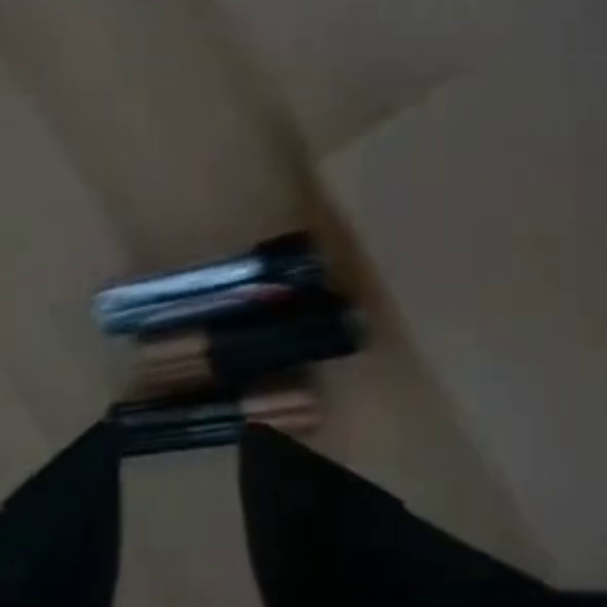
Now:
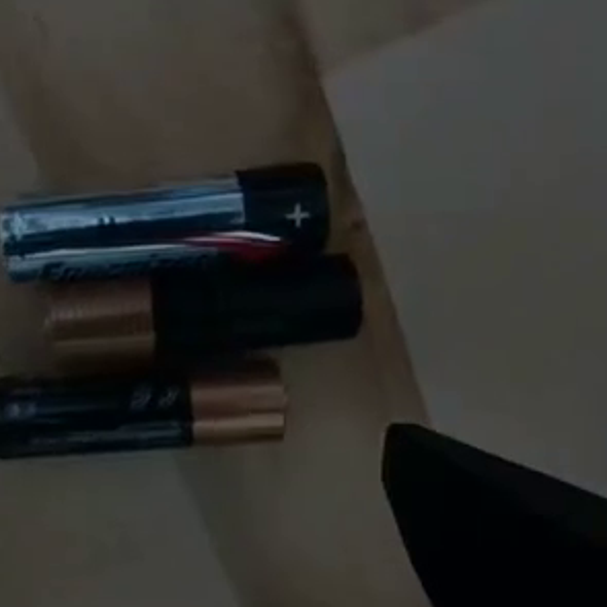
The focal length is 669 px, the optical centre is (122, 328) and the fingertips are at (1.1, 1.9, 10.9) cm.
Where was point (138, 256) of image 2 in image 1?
[196, 308]
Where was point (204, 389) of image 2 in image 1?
[250, 399]
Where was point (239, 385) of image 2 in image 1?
[274, 395]
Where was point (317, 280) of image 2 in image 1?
[318, 312]
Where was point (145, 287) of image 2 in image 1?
[202, 329]
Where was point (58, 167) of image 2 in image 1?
[137, 256]
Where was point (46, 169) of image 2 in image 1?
[129, 259]
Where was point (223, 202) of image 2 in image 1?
[244, 266]
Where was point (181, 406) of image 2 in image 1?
[237, 412]
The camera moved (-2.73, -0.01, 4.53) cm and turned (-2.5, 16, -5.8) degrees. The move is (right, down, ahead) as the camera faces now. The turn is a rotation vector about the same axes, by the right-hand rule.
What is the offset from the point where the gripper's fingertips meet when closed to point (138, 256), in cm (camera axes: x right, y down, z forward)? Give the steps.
Same point in image 1: (196, 308)
Lens distortion: small
With the camera's turn undone = (196, 308) rotated by (2.5, -16, 5.8) degrees = (11, 276)
Parallax in x = 11 - 138 = -127 px
Pixels from centre = 11 - 122 = -111 px
Depth = (focal length · move right - pixels from centre · move ahead) / parallax = (669 · (-2.73) - (-111) · 4.53) / (-127) = (-1826.37 - (-502.83)) / (-127) = -1323.54 / (-127) = 10.4 cm
Right of the camera = (x - centre x) · depth / focal length = (138 - 122) · 10.4 / 669 = 0.2 cm
Down from the camera = (y - centre y) · depth / focal length = (256 - 328) · 10.4 / 669 = -1.1 cm
From the fingertips = (right, down, depth) - fingertips = (0.2, -1.1, 10.4) - (1.1, 1.9, 10.9) = (-0.9, -3.0, -0.5) cm
Between the fingers? no
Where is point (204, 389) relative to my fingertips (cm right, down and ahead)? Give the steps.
Same point in image 1: (250, 399)
Lens distortion: small
With the camera's turn undone = (250, 399) rotated by (2.5, -16, 5.8) degrees = (55, 372)
Parallax in x = 55 - 204 = -149 px
Pixels from centre = 55 - 122 = -67 px
Depth = (focal length · move right - pixels from centre · move ahead) / parallax = (669 · (-2.73) - (-67) · 4.53) / (-149) = (-1826.37 - (-303.51)) / (-149) = -1522.86 / (-149) = 10.2 cm
Right of the camera = (x - centre x) · depth / focal length = (204 - 122) · 10.2 / 669 = 1.3 cm
Down from the camera = (y - centre y) · depth / focal length = (389 - 328) · 10.2 / 669 = 0.9 cm
From the fingertips = (right, down, depth) - fingertips = (1.3, 0.9, 10.2) - (1.1, 1.9, 10.9) = (0.2, -1.0, -0.7) cm
Between the fingers? maybe
